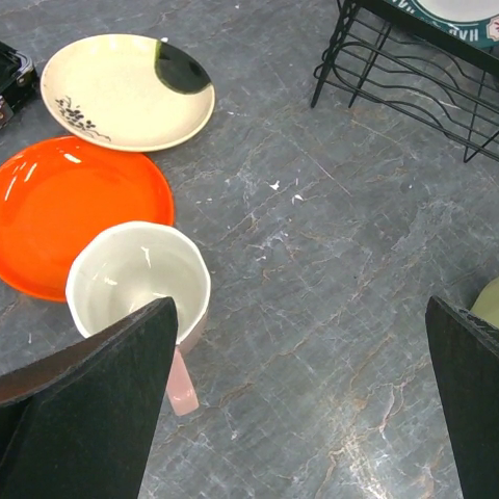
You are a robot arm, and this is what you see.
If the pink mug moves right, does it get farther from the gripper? no
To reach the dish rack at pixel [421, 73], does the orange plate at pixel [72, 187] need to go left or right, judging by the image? right
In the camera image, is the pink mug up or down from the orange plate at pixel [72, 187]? down
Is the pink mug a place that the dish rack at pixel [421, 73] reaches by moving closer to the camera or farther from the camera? closer
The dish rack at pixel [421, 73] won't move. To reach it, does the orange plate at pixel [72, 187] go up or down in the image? up
